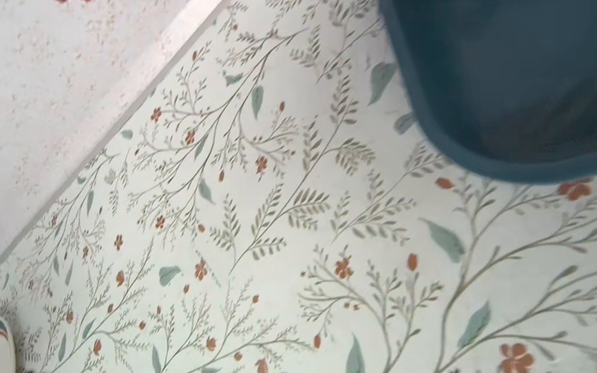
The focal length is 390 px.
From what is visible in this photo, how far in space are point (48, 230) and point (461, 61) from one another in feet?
1.83

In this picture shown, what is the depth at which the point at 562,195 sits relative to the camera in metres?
0.23

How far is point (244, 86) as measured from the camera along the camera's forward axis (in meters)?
0.38

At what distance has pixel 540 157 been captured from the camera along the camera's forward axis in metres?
0.23

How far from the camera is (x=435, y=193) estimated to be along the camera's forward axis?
0.858 feet

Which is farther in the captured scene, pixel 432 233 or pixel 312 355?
pixel 312 355

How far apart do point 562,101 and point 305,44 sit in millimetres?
194

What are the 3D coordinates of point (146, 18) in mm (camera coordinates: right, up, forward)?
(-184, 189, 446)

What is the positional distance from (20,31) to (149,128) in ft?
0.55

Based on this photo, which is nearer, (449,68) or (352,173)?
(449,68)

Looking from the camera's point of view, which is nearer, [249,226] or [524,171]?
[524,171]

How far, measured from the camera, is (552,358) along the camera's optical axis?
21.5 cm

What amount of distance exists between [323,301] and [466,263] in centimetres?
9.7

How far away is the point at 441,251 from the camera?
0.830 ft

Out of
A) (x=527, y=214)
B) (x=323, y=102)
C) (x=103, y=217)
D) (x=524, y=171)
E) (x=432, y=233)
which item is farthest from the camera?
(x=103, y=217)

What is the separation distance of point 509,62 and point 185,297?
0.30 meters

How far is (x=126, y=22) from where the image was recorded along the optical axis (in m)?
0.44

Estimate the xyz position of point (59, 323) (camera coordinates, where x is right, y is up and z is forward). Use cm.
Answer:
(-30.1, -16.1, 46.3)

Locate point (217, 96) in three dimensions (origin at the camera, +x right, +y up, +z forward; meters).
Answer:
(-0.085, 0.087, 0.396)

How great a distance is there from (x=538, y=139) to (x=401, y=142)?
0.08 meters

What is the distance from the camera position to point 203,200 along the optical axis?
0.37 meters

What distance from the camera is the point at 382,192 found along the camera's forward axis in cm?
28.0

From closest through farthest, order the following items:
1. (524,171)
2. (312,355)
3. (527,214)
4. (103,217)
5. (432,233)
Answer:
(524,171) < (527,214) < (432,233) < (312,355) < (103,217)
